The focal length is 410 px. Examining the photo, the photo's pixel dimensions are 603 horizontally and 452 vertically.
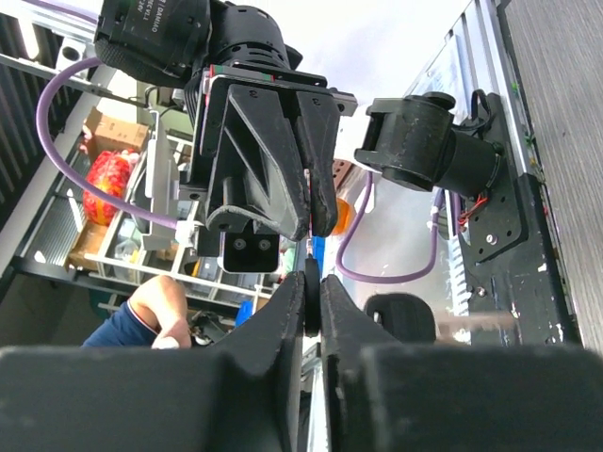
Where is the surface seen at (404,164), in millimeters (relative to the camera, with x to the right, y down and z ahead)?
(97, -58, 378)

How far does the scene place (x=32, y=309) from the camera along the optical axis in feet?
12.54

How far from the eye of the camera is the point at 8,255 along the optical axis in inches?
143.05

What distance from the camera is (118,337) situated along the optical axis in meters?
1.04

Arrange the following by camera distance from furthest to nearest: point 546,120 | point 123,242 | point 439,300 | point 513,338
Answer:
point 123,242, point 439,300, point 546,120, point 513,338

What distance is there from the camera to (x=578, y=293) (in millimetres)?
301

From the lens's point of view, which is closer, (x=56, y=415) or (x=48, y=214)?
(x=56, y=415)

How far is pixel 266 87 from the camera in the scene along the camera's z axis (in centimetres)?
18.7

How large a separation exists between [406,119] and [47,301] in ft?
14.36

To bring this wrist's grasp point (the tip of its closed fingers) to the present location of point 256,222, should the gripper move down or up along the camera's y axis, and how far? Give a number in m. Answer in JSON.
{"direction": "up", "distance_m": 0.022}

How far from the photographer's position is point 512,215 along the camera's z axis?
382 millimetres

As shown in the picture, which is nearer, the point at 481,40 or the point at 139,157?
the point at 481,40

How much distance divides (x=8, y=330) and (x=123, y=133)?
2.04 m

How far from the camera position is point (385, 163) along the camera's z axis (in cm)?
38.3

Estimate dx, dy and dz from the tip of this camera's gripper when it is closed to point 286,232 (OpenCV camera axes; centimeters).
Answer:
(-0.9, -1.8, 0.7)

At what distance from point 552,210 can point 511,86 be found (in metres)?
0.18

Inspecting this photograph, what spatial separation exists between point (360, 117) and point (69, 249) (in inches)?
156.14

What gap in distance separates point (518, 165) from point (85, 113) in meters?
4.54

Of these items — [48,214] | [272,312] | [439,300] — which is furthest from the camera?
[48,214]

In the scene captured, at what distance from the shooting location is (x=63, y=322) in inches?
153.33

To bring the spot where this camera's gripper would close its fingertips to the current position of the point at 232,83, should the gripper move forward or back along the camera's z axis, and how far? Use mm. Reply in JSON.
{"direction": "forward", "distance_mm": 37}

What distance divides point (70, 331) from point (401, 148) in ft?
14.16

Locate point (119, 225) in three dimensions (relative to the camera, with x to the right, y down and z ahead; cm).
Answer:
(-159.6, -0.3, 364.3)

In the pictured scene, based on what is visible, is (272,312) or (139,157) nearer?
(272,312)

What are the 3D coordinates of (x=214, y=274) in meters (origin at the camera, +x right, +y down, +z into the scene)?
(-0.771, 0.433, 3.668)

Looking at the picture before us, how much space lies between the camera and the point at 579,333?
29.5 cm

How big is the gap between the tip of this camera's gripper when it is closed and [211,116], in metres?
0.10
